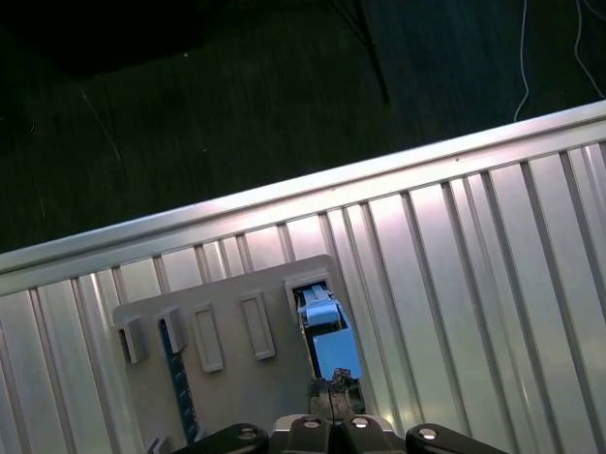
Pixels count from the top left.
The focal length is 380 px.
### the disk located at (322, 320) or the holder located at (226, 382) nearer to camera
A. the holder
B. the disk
B

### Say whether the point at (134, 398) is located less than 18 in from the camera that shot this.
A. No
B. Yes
B

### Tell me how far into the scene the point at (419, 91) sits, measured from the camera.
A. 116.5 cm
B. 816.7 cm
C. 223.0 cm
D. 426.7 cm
A

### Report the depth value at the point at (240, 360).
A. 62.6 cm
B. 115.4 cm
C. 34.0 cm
C

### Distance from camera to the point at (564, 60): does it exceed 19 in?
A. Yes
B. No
A

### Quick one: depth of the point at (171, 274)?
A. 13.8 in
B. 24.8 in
A

